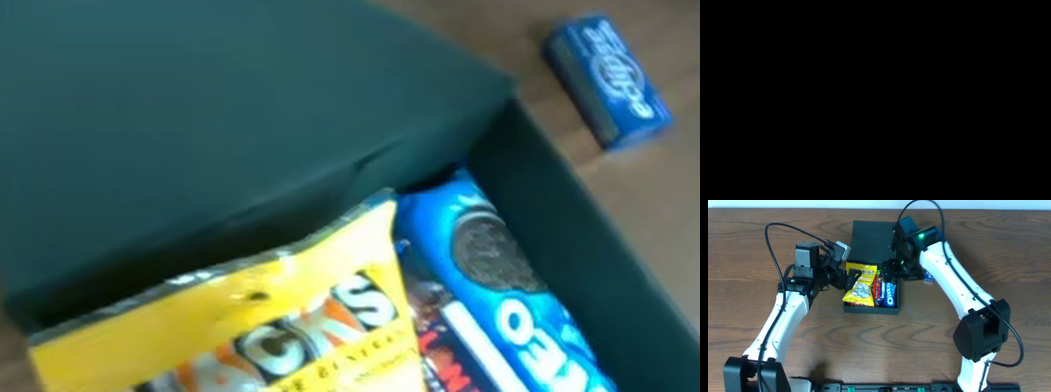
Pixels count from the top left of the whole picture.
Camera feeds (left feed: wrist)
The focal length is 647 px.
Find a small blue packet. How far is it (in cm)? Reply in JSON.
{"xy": [609, 75], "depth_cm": 35.5}
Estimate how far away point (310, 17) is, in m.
0.296
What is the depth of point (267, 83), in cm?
25.4
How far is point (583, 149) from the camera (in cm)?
36.0
